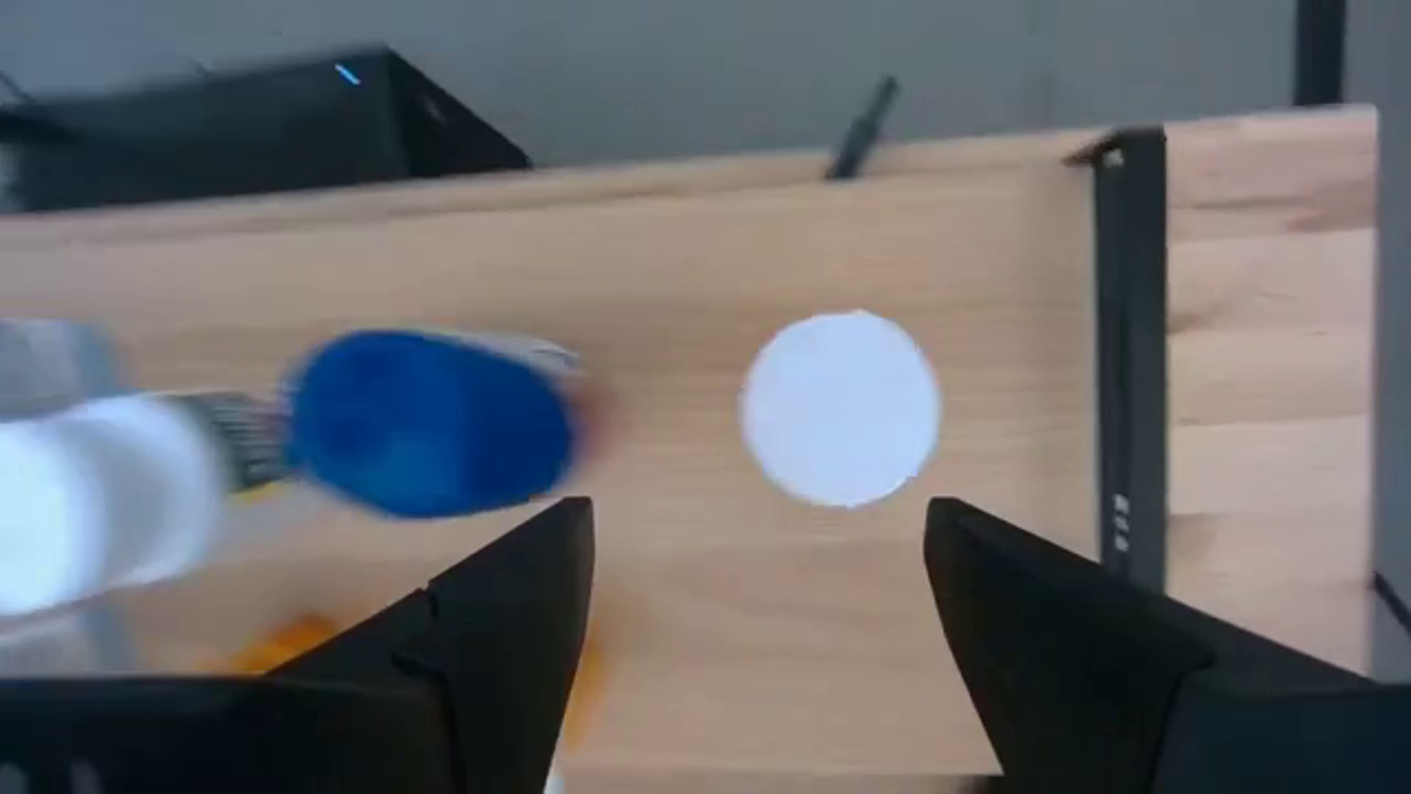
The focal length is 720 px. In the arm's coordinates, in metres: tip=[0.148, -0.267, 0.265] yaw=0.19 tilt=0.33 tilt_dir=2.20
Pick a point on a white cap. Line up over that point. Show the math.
White cap: pixel (841, 400)
Spot straight below the gripper: (782, 464)
Error right in the picture ≈ 0.014 m
Error up in the picture ≈ 0.016 m
Picture right, in the arm's axes = (cos(yaw), sin(yaw)) = (cos(0.19), sin(0.19)) = (0.982, 0.189)
Picture up, in the arm's axes = (-sin(yaw), cos(yaw)) = (-0.189, 0.982)
Move = error right × picture right + error up × picture up = 0.014 × (0.982, 0.189) + 0.016 × (-0.189, 0.982) = (0.011, 0.018) m
New position = tip + move = (0.148, -0.267) + (0.011, 0.018) = (0.159, -0.249) m
Distance to move = √(0.011² + 0.018²) = 0.021 m
Already lined up (within 0.02 m)? 0.021 ≥ 0.02, so no
